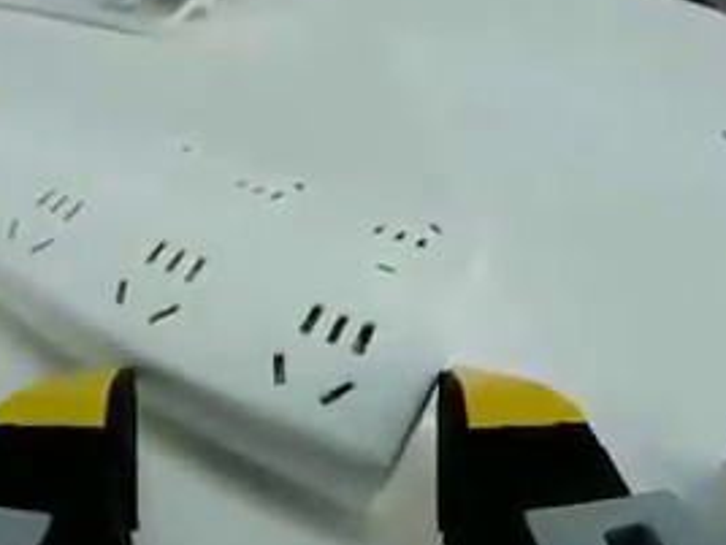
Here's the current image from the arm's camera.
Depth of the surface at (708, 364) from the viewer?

17.2cm

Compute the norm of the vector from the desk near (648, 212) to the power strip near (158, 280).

21.3cm

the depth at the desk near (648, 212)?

24.4cm

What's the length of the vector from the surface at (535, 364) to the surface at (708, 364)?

6.7cm

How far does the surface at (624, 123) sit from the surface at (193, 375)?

29.7cm

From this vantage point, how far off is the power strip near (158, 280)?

14.2cm

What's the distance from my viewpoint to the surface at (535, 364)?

17.2cm

